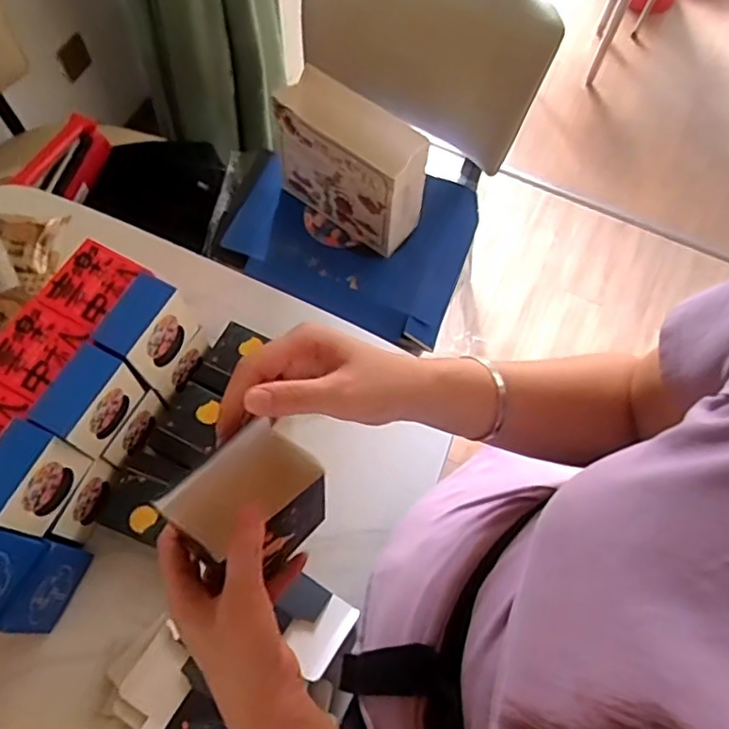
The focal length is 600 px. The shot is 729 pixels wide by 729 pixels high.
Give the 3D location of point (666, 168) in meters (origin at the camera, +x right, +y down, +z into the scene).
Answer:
(0.914, -0.595, 1.830)

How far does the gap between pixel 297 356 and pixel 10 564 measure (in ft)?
1.214

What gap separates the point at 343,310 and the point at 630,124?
1270mm

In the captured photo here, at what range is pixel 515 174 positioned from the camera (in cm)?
170.3

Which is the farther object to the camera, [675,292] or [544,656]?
[675,292]

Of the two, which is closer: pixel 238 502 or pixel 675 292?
pixel 238 502

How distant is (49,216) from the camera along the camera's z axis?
792 millimetres

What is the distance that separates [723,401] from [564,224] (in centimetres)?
146.9

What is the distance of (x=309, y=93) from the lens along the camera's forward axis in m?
1.002

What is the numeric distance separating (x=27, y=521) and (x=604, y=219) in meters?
1.545

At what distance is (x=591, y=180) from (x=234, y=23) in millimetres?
1122

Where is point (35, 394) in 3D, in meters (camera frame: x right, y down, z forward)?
(-0.313, 0.028, 0.573)

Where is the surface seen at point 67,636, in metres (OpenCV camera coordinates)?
(-0.312, 0.286, 0.635)

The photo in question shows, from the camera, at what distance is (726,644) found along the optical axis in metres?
0.234

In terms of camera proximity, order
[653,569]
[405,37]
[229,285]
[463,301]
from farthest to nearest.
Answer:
[463,301]
[405,37]
[229,285]
[653,569]

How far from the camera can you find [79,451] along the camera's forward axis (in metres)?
0.575

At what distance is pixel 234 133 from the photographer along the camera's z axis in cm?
154.5

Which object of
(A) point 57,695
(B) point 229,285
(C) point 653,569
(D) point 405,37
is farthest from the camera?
(D) point 405,37

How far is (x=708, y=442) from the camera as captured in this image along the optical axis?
0.909 ft

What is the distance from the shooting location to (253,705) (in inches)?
13.51

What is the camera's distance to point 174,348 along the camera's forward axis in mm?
643

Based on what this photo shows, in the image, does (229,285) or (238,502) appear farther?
(229,285)

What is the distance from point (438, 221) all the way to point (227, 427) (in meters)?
0.855
